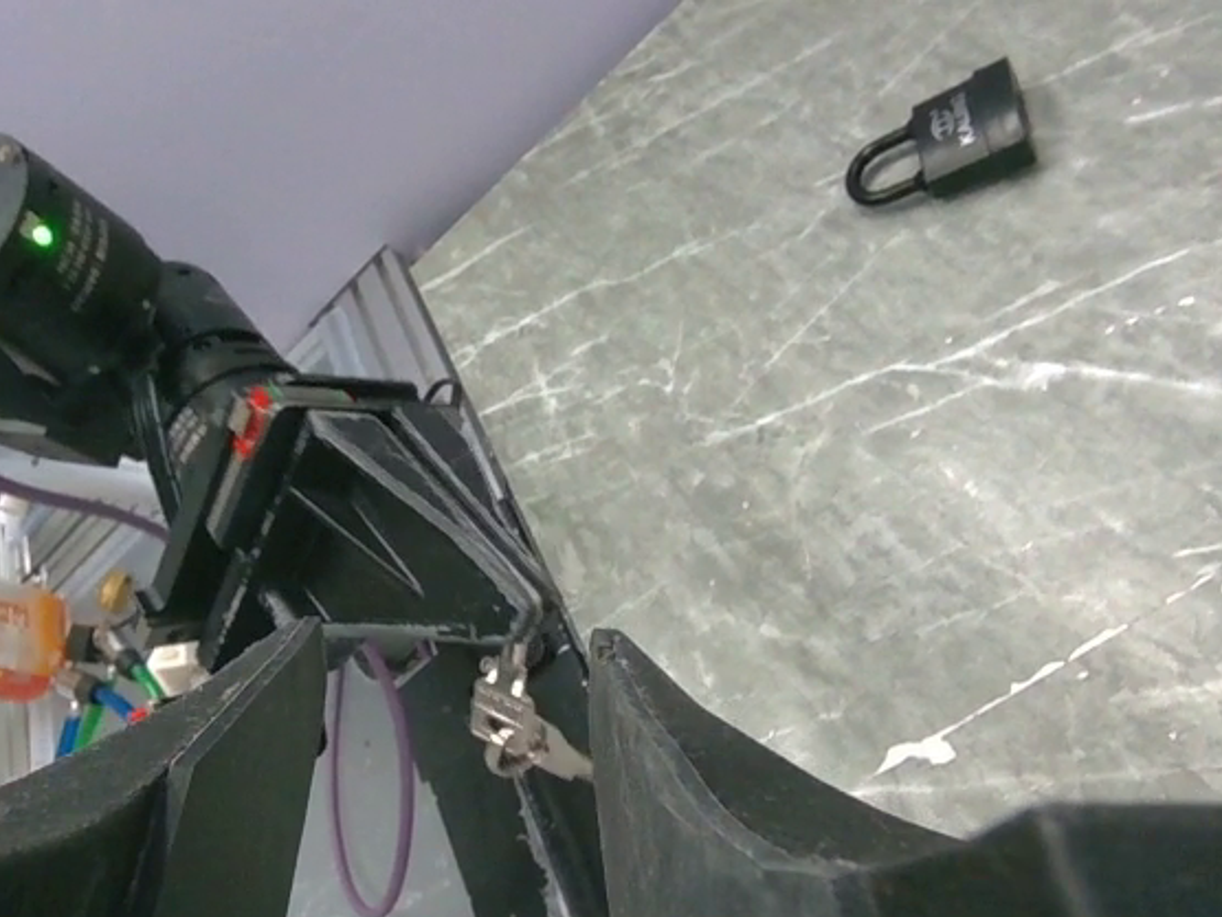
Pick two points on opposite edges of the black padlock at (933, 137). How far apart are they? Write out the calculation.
Physical size ≈ 5.2 cm
Edge pixels: (917, 105), (961, 192)
Size in the image = sqrt((961 - 917)^2 + (192 - 105)^2) = 97 px
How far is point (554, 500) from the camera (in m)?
0.58
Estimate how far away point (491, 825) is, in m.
0.53
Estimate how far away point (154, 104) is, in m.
0.62
